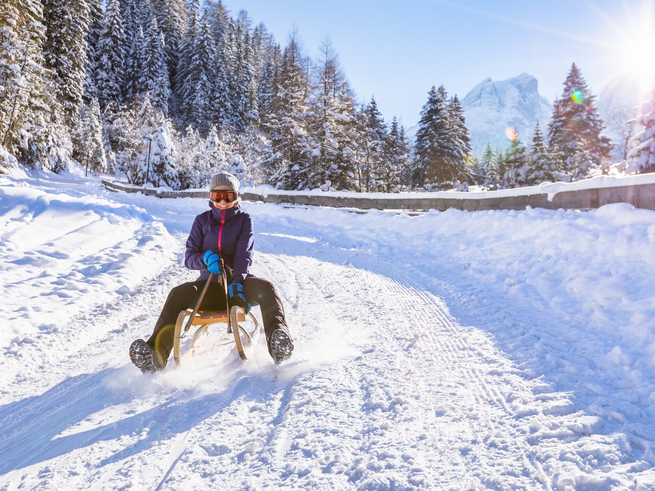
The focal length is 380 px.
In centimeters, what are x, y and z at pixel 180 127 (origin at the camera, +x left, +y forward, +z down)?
(2207, 5762, -1769)

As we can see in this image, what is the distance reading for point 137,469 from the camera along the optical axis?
198 cm

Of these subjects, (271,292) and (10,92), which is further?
(10,92)

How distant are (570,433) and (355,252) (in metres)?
5.95

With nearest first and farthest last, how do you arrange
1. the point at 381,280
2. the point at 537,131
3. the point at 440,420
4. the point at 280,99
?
the point at 440,420 < the point at 381,280 < the point at 280,99 < the point at 537,131

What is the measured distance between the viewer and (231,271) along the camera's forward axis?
349 cm

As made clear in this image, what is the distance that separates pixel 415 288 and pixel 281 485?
12.4 feet

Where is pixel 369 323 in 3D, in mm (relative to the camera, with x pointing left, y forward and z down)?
(-444, 4047, 824)

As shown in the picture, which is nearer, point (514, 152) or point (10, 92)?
point (10, 92)

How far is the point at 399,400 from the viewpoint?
8.43 feet

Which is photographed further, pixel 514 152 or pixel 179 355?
pixel 514 152

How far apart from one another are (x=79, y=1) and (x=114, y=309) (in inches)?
1851

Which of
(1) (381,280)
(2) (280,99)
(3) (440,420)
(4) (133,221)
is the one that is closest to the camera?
(3) (440,420)

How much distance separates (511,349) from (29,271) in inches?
234

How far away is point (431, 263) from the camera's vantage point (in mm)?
6820

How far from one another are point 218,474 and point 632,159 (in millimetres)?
23545

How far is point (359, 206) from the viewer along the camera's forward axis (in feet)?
46.0

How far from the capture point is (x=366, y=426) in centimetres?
232

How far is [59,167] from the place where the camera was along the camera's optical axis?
34.4 meters

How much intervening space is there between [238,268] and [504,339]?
248cm

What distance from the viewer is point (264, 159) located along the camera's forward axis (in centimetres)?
2419

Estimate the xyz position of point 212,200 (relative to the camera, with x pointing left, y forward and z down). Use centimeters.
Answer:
(106, 354, -42)

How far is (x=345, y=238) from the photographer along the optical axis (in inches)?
384
